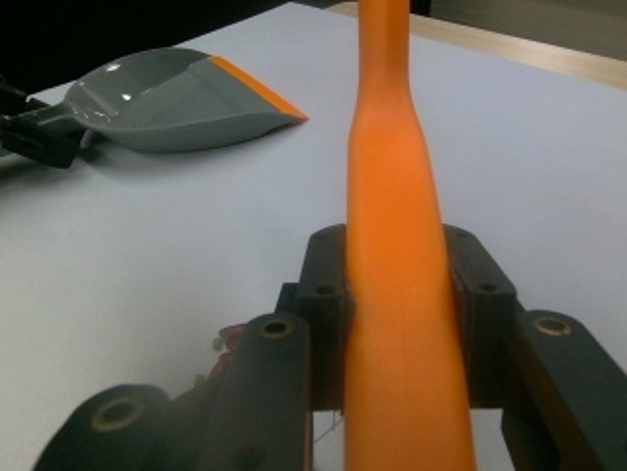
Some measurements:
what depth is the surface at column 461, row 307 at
Approximately 7.8cm.

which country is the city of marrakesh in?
marrakesh is in morocco.

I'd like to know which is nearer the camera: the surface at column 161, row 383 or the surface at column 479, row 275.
The surface at column 479, row 275 is closest.

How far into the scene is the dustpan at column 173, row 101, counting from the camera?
39.3cm from the camera.

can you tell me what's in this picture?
a black gripper is holding an orange handle over a white surface, with a grey dustpan with an orange edge held by another dark gripper on the left.

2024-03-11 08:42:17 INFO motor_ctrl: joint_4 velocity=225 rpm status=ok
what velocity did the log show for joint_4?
225 rpm

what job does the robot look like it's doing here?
sweeping up with a dustpan

